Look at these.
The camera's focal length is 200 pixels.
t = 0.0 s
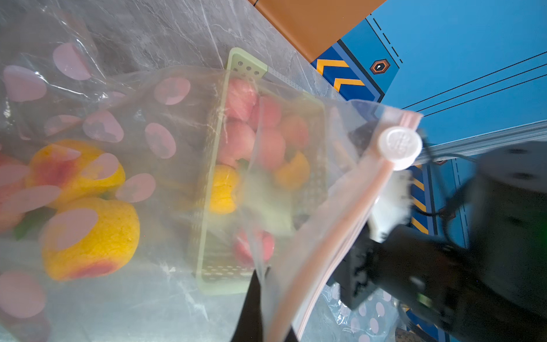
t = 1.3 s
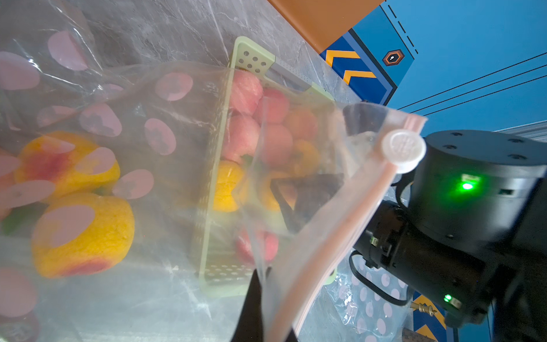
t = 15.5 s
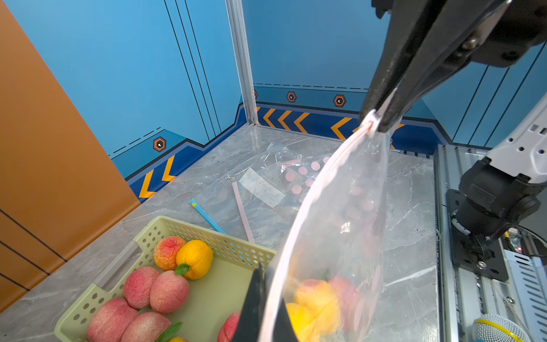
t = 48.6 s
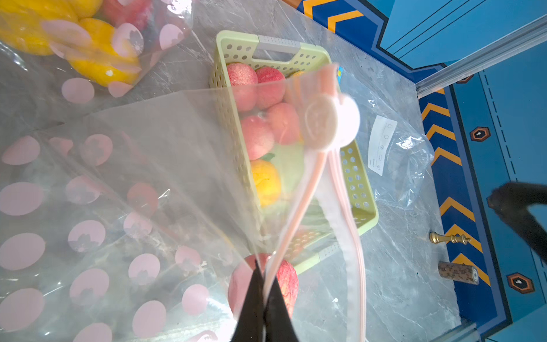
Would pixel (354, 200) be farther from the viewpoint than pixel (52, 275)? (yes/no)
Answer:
Yes
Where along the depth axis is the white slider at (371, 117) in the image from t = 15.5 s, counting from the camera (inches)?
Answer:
4.9
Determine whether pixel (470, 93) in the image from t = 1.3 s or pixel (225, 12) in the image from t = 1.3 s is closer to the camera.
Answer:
pixel (225, 12) in the image from t = 1.3 s
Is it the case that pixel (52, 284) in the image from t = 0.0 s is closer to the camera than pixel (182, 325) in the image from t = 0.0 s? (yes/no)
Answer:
Yes
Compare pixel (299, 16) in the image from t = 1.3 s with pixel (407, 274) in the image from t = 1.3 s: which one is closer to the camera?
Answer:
pixel (407, 274) in the image from t = 1.3 s
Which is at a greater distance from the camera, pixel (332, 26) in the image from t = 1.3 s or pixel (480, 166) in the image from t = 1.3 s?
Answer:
pixel (332, 26) in the image from t = 1.3 s
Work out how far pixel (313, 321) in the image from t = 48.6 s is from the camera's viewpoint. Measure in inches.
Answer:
12.9
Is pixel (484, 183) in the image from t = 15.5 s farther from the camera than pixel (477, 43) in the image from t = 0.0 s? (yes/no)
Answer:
No
